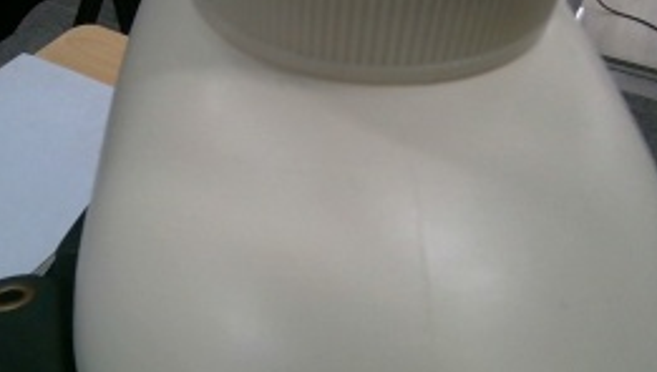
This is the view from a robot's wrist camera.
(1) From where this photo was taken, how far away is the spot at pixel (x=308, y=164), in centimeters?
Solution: 6.5 centimeters
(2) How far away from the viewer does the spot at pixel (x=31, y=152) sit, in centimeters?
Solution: 40.6 centimeters
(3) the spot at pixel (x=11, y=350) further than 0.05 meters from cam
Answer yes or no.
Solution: yes
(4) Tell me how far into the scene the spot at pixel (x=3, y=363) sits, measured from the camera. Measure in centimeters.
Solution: 6.5 centimeters
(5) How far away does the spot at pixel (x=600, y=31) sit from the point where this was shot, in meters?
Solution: 1.665 meters
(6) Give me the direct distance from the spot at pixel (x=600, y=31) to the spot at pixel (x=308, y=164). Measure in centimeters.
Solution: 184.2 centimeters
